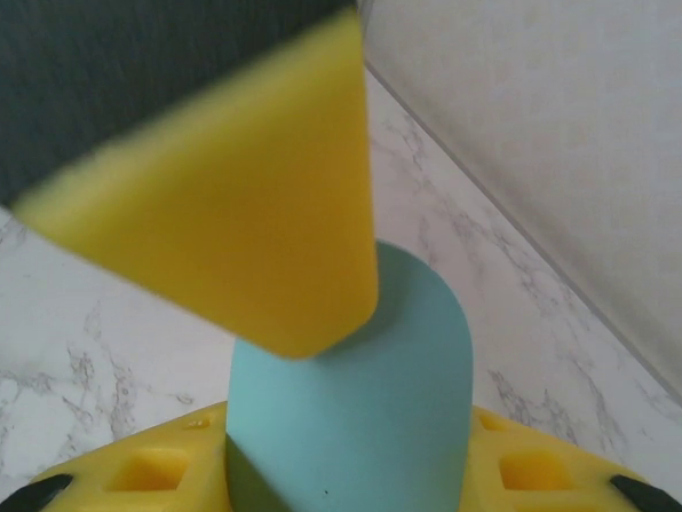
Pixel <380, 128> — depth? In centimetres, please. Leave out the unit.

63.8

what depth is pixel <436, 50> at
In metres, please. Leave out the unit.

0.644

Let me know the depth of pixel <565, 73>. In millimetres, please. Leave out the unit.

488

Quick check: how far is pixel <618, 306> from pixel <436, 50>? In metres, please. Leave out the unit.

0.421

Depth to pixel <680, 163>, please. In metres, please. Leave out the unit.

0.415

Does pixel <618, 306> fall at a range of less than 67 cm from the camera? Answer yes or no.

Yes

